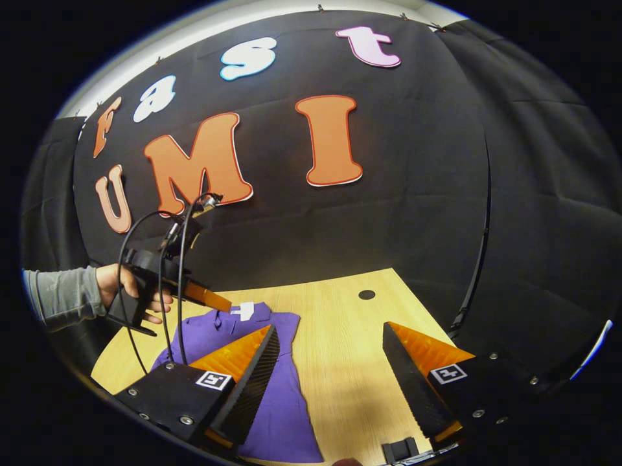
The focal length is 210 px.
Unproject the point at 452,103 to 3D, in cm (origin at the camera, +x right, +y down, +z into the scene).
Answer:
(46.0, -50.3, 43.7)

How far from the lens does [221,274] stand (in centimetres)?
72.5

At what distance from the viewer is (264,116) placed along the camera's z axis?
19.00 inches

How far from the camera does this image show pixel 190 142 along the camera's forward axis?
49.4cm

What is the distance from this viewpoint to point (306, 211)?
2.043ft

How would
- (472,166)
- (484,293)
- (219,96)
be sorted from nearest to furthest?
(219,96)
(472,166)
(484,293)

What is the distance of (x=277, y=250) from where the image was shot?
68.5 cm

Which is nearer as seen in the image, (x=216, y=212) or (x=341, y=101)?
(x=341, y=101)

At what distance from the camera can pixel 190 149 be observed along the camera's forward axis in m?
0.504

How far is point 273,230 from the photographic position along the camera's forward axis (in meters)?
0.649

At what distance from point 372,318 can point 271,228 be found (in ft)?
1.379

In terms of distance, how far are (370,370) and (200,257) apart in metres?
0.674

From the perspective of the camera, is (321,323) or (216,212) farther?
(216,212)

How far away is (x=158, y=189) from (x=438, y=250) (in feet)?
3.359

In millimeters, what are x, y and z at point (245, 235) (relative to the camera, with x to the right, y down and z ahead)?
(-211, 7, 652)

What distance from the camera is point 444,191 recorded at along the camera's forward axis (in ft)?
1.896

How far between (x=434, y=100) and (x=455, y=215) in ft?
1.517

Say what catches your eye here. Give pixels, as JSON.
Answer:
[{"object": "small black clip", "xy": [403, 446]}, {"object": "garment", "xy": [282, 402]}, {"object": "grey sleeve", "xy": [62, 298]}]
